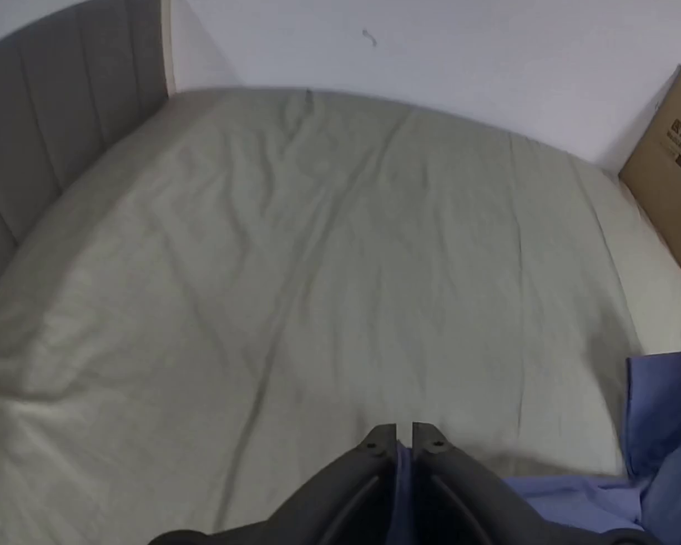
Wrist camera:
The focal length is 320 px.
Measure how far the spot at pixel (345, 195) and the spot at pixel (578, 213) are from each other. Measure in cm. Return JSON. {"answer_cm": 49.1}
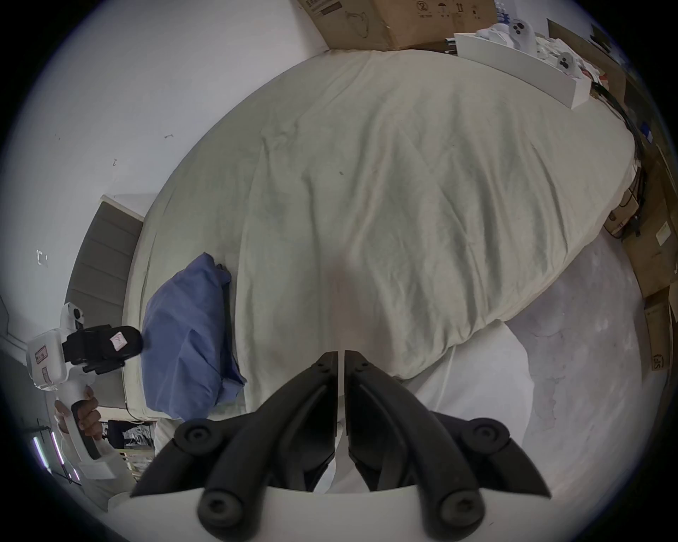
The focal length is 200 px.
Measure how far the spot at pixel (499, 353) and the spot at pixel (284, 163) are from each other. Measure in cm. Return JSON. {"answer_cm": 31.0}
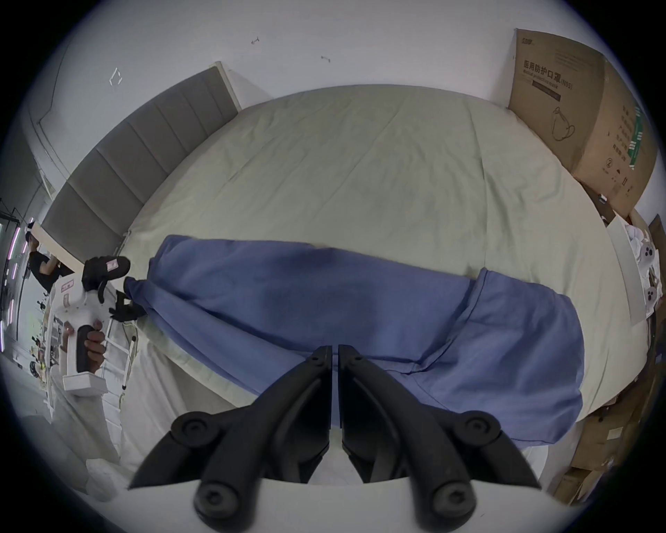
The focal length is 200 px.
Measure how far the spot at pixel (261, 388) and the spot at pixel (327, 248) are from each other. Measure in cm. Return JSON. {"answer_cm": 17.1}
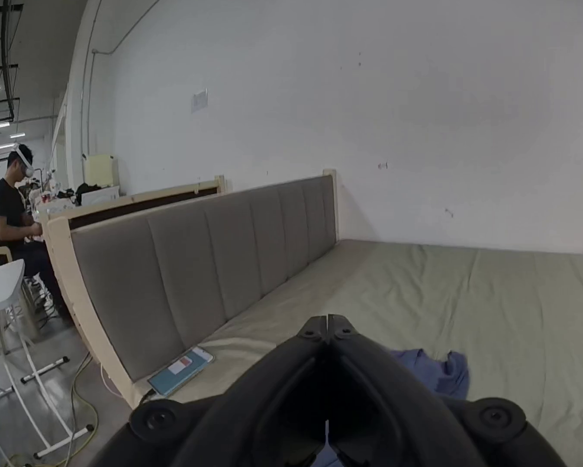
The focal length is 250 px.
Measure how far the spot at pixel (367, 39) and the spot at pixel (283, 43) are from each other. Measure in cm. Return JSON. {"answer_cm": 52.9}
